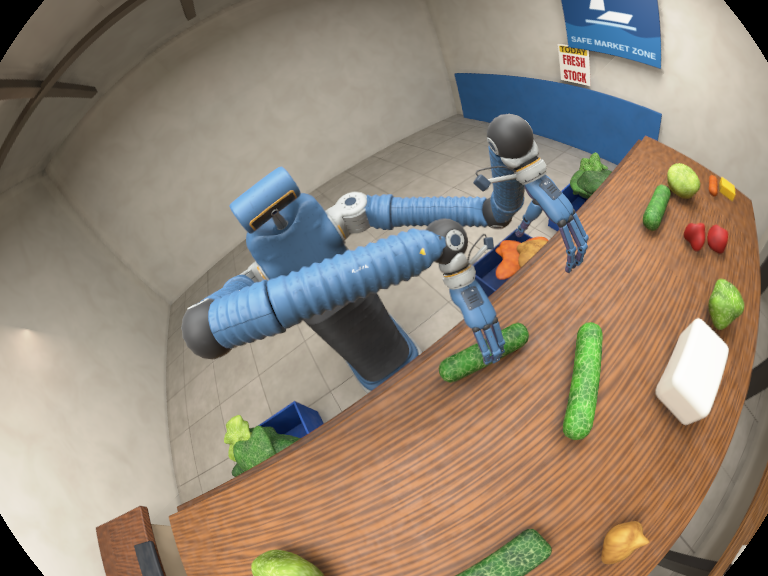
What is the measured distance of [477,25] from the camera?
2330 mm

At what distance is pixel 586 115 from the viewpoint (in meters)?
2.082

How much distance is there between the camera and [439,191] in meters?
2.717

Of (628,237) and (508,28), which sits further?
(508,28)

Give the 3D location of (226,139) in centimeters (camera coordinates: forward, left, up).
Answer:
(264.3, 200.5, 189.0)

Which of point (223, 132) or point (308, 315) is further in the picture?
point (223, 132)

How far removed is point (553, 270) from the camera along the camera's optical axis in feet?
2.627

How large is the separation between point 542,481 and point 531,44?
4142 mm

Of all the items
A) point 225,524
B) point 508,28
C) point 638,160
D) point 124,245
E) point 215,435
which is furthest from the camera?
point 124,245

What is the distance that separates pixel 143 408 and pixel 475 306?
3.146 meters

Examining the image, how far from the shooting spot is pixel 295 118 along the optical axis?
2968mm

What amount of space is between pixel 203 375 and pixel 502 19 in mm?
5549

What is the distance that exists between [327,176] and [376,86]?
5.251 ft

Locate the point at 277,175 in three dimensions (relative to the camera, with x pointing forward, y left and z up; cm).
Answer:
(67.9, 30.4, 32.1)

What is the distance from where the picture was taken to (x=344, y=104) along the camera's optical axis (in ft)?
10.418

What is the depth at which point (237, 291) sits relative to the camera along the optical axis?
0.421 metres

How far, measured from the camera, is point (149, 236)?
8.733 feet

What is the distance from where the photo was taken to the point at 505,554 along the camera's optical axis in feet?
1.125

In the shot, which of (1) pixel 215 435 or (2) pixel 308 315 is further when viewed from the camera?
(1) pixel 215 435

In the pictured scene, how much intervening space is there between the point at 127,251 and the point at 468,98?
5.732m

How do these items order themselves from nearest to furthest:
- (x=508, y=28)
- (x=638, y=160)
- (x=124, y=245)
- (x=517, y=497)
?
1. (x=517, y=497)
2. (x=638, y=160)
3. (x=508, y=28)
4. (x=124, y=245)

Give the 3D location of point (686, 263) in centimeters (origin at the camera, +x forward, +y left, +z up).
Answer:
(57.0, -120.6, 9.8)

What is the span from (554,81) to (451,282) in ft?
12.223
